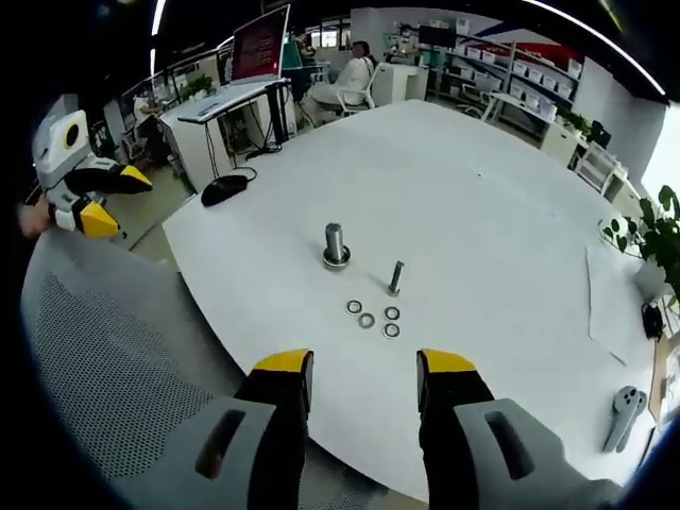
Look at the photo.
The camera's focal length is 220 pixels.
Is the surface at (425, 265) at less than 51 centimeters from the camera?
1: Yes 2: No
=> 1
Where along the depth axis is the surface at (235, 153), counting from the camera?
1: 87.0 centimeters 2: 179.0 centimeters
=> 2
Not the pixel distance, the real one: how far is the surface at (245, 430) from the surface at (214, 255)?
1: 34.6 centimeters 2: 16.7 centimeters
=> 1
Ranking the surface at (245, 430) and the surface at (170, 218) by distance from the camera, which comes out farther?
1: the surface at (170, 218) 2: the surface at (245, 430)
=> 1
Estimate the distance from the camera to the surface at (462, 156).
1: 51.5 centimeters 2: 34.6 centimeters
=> 1
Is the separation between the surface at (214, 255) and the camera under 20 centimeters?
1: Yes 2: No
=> 2
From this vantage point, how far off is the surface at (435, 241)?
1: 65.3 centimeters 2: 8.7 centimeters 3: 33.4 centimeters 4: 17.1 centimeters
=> 3
